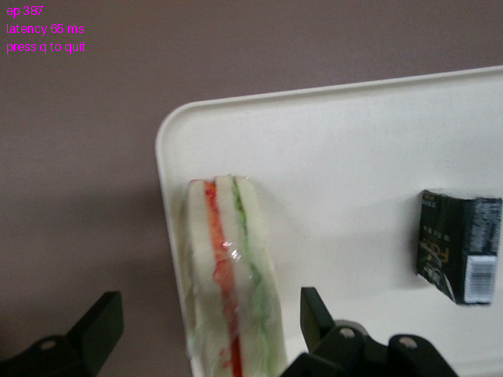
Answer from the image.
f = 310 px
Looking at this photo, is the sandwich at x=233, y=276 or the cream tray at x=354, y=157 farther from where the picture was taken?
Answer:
the cream tray
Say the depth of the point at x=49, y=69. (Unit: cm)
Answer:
approx. 23.5cm
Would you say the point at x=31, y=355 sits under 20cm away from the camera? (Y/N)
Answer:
Y
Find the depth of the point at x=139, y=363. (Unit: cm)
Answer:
approx. 26.4cm
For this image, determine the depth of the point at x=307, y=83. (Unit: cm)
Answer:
approx. 24.1cm
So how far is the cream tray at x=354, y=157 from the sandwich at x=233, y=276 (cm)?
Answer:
approx. 14.4cm
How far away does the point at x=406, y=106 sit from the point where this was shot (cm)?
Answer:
approx. 24.4cm
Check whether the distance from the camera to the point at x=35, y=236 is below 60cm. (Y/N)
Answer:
Y
